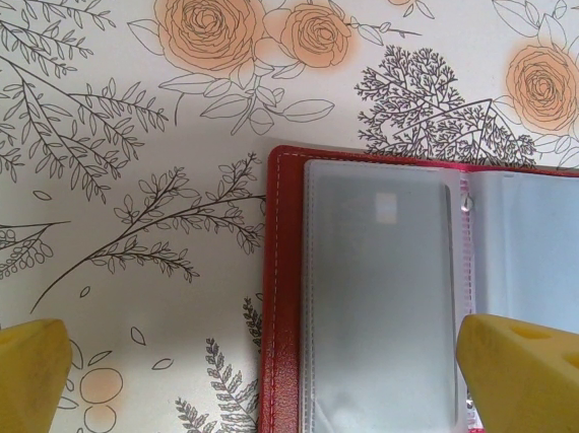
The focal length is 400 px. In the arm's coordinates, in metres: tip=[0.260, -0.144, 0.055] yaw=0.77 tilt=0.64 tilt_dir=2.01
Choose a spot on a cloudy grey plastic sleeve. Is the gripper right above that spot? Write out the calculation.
Cloudy grey plastic sleeve: pixel (376, 291)
Spot straight below the gripper: (235, 308)
Offset right in the image ≈ 0.049 m
Offset up in the image ≈ 0.005 m
Image right, in the arm's axes = (cos(yaw), sin(yaw)) = (cos(0.77), sin(0.77)) = (0.718, 0.696)
Image up, in the arm's axes = (-sin(yaw), cos(yaw)) = (-0.696, 0.718)
Move = offset right × image right + offset up × image up = 0.049 × (0.718, 0.696) + 0.005 × (-0.696, 0.718) = (0.032, 0.038) m
Target = tip + move = (0.260, -0.144) + (0.032, 0.038) = (0.292, -0.106) m
Distance to move = √(0.032² + 0.038²) = 0.050 m
Lined up (within 0.02 m)? 0.050 ≥ 0.02, so no
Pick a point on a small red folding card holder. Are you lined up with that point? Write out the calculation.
Small red folding card holder: pixel (281, 281)
Spot straight below the gripper: (235, 308)
Offset right in the image ≈ 0.015 m
Offset up in the image ≈ 0.009 m
Image right, in the arm's axes = (cos(yaw), sin(yaw)) = (cos(0.77), sin(0.77)) = (0.718, 0.696)
Image up, in the arm's axes = (-sin(yaw), cos(yaw)) = (-0.696, 0.718)
Move = offset right × image right + offset up × image up = 0.015 × (0.718, 0.696) + 0.009 × (-0.696, 0.718) = (0.005, 0.017) m
Target = tip + move = (0.260, -0.144) + (0.005, 0.017) = (0.265, -0.127) m
Distance to move = √(0.005² + 0.017²) = 0.018 m
Lined up (within 0.02 m)? 0.018 < 0.02, so yes
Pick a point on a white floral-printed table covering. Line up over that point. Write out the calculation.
White floral-printed table covering: pixel (81, 98)
Spot straight below the gripper: (235, 308)
Offset right in the image ≈ -0.052 m
Offset up in the image ≈ 0.071 m
Image right, in the arm's axes = (cos(yaw), sin(yaw)) = (cos(0.77), sin(0.77)) = (0.718, 0.696)
Image up, in the arm's axes = (-sin(yaw), cos(yaw)) = (-0.696, 0.718)
Move = offset right × image right + offset up × image up = -0.052 × (0.718, 0.696) + 0.071 × (-0.696, 0.718) = (-0.087, 0.015) m
Target = tip + move = (0.260, -0.144) + (-0.087, 0.015) = (0.173, -0.129) m
Distance to move = √((-0.087)² + 0.015²) = 0.088 m
Lined up before moving (within 0.02 m)? 0.088 ≥ 0.02, so no
